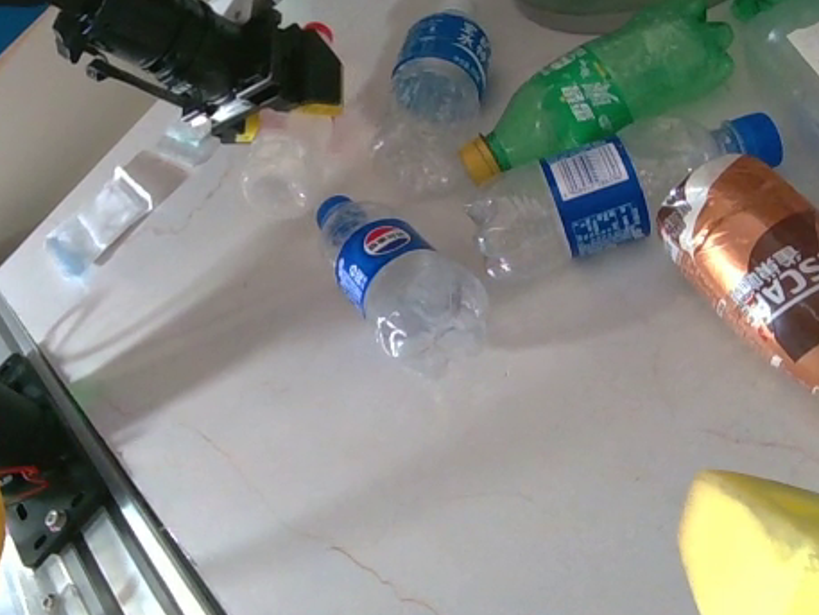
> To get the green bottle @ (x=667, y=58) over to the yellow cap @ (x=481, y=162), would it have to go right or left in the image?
left
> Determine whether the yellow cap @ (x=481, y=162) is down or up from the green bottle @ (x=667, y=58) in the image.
down
